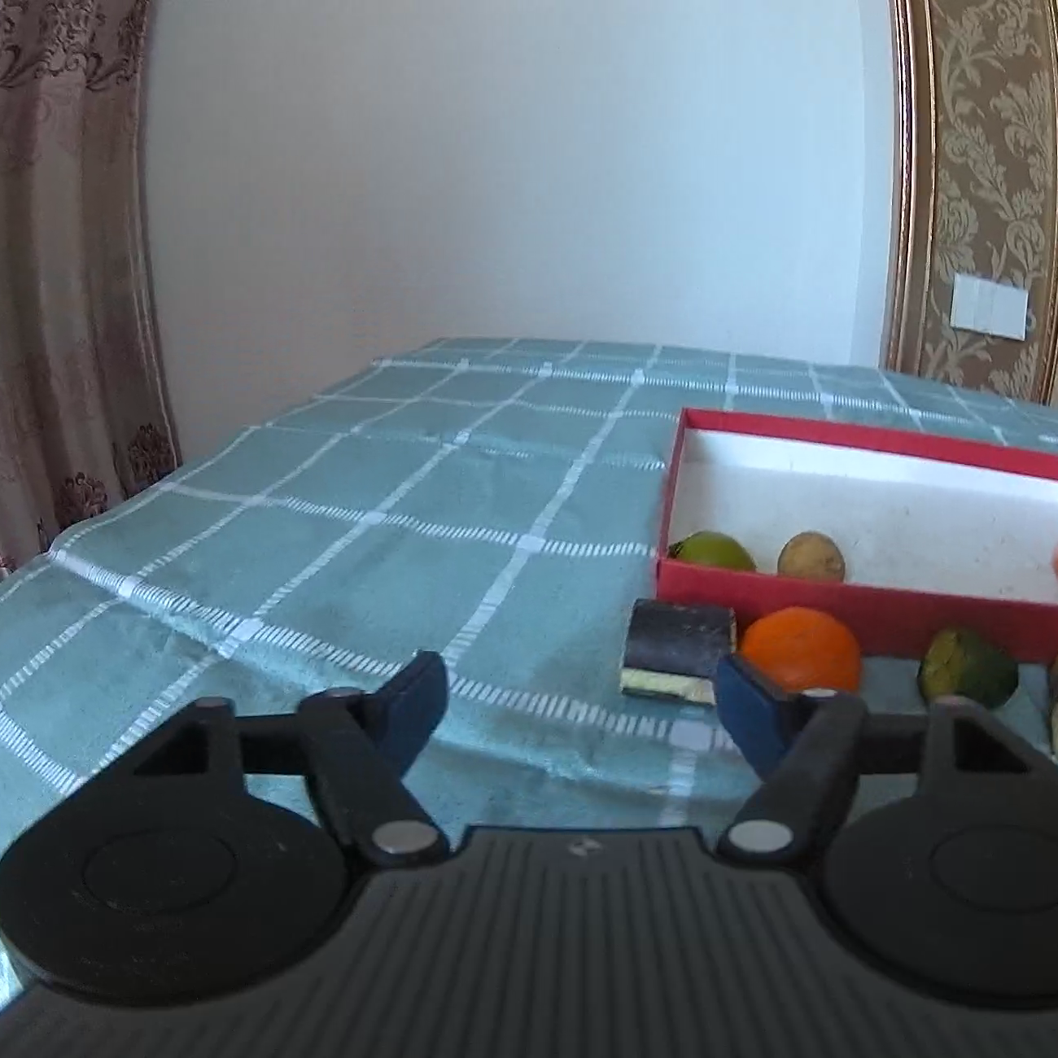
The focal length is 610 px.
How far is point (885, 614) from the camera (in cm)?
19.5
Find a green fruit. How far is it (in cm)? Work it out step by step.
Position in the image: (706, 548)
Opposite edges: (676, 543), (749, 554)
Span in the image = sqrt((749 - 676)^2 + (554 - 543)^2) = 74 px
Real span ≈ 2.8 cm
Depth = focal length * real span / span in the image = 610 * 2.8 / 74 = 23.1 cm
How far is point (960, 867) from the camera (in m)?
0.048
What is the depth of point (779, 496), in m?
0.329
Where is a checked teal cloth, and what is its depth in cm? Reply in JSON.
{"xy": [461, 501], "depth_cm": 32.3}
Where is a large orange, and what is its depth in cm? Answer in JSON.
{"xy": [801, 648], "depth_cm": 17.0}
